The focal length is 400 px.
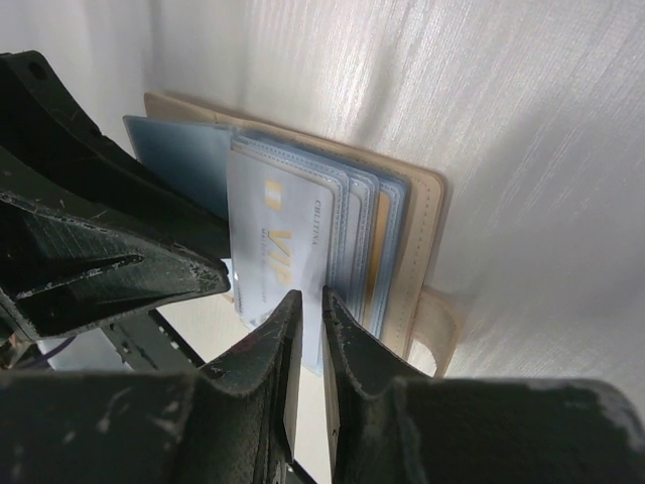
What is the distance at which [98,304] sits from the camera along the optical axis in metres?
0.17

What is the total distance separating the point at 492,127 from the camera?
0.10 m

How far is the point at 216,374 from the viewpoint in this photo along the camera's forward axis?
0.238ft

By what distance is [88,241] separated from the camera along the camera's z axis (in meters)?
0.15

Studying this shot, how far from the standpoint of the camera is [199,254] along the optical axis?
0.16 m

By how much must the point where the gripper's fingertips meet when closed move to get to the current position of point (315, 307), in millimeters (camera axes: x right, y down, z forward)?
(1, 5, 9)

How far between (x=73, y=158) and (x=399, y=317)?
149 millimetres

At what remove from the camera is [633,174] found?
8.7 cm

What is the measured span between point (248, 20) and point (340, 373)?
129 mm

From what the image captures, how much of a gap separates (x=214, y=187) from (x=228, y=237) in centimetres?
2.4

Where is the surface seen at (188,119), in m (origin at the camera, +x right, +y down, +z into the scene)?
(-0.064, -0.060, 0.187)

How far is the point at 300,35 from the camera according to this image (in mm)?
130

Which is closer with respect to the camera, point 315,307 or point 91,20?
point 315,307

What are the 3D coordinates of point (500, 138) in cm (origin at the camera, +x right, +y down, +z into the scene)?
(4.6, -2.8, 10.2)

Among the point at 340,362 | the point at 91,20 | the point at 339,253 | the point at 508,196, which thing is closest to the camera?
the point at 340,362

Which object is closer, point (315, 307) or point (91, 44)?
point (315, 307)

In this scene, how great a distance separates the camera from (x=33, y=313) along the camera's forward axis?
156 mm

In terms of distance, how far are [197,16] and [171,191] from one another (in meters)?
0.07

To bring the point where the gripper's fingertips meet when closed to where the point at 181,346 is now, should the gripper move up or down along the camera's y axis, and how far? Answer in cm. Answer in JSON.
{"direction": "down", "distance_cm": 6.0}

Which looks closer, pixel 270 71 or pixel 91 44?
pixel 270 71

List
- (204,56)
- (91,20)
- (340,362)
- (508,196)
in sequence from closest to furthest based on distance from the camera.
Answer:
1. (340,362)
2. (508,196)
3. (204,56)
4. (91,20)

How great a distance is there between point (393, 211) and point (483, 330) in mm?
47

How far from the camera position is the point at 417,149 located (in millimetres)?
118

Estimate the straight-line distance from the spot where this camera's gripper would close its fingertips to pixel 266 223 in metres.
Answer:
0.04

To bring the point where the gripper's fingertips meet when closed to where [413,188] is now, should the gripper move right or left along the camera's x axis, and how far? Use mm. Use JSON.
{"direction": "right", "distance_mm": 32}

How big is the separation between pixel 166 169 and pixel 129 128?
27 mm

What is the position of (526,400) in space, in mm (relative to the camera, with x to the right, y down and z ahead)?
(17, 13, 33)
